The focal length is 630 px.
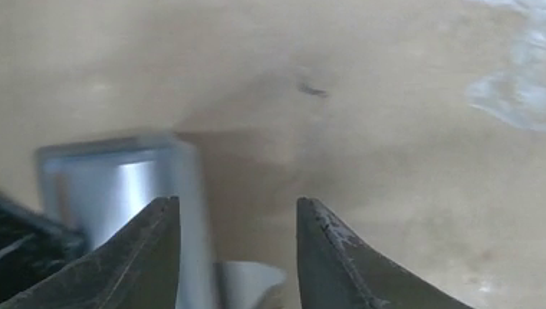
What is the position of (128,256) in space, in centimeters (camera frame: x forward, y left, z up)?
(10.1, 2.3, -1.6)

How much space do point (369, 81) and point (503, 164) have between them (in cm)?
6.0

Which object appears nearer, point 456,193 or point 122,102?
point 456,193

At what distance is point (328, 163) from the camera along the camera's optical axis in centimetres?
26.6

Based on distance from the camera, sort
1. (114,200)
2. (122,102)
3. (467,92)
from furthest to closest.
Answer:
(122,102) > (114,200) > (467,92)

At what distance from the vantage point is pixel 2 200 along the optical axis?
235 mm

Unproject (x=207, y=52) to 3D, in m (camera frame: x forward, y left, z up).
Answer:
(0.275, 0.029, 0.046)

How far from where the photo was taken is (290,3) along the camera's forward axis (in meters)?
0.259

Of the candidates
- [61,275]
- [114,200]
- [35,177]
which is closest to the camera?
[61,275]

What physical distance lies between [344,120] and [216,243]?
0.083 m

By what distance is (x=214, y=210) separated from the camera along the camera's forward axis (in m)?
0.286

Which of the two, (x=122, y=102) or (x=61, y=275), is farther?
(x=122, y=102)

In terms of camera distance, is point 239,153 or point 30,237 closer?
point 30,237

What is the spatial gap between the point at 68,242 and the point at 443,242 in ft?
0.507

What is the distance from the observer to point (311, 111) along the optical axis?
264 mm

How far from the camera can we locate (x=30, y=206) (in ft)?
1.050

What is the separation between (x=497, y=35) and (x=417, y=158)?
0.186 ft

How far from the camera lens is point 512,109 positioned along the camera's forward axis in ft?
0.784

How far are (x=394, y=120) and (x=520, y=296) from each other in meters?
0.083

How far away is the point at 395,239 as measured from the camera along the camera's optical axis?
26.1 centimetres

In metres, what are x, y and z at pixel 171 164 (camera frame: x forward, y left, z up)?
(0.268, 0.044, -0.004)

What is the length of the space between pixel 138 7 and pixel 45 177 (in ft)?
0.300

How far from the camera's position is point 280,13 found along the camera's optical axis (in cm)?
26.2
